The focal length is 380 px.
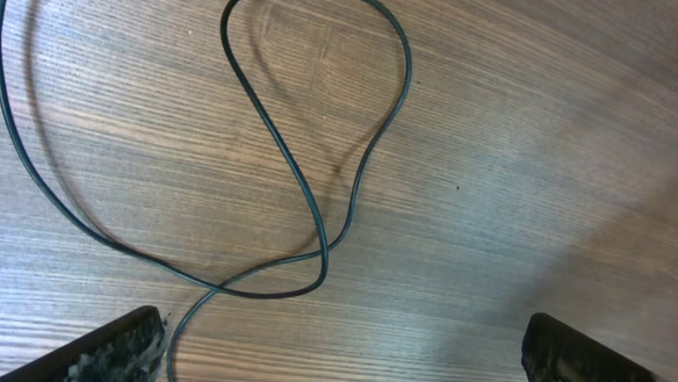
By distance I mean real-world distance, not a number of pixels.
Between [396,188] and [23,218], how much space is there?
0.743ft

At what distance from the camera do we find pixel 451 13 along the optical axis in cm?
23.9

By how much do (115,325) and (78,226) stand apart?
0.594ft

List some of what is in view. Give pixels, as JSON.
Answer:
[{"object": "cable", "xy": [316, 213]}]

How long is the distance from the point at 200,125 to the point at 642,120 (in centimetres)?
33.7

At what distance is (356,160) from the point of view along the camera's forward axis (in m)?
0.25

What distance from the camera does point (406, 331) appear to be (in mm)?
303

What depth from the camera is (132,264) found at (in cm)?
23.9

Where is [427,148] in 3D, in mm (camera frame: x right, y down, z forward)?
(62, -30, 262)

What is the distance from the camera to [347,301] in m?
0.28

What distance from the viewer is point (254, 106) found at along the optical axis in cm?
22.8

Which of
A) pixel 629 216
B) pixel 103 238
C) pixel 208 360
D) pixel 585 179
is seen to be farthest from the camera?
pixel 629 216

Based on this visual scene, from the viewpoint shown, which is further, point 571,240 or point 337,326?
point 571,240

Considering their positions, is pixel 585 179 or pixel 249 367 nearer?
pixel 249 367

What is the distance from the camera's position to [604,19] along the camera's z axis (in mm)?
264

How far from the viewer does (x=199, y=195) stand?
0.24m

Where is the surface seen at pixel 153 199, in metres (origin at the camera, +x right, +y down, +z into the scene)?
(-0.112, 0.005, 0.231)

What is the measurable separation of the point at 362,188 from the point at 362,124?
0.143ft
